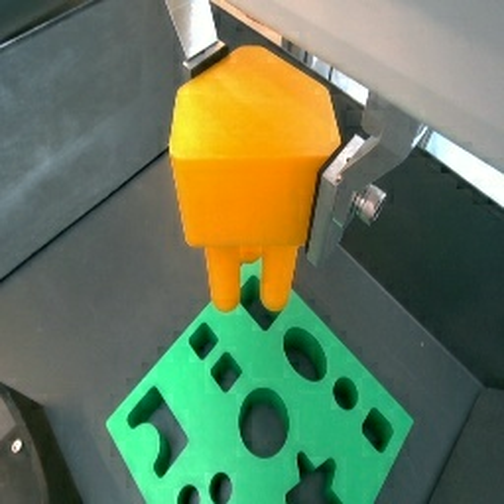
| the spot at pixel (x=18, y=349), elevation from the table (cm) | 0 |
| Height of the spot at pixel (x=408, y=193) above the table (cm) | 12 |
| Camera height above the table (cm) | 39 |
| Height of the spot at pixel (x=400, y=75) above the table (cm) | 34 |
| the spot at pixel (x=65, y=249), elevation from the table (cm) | 0 |
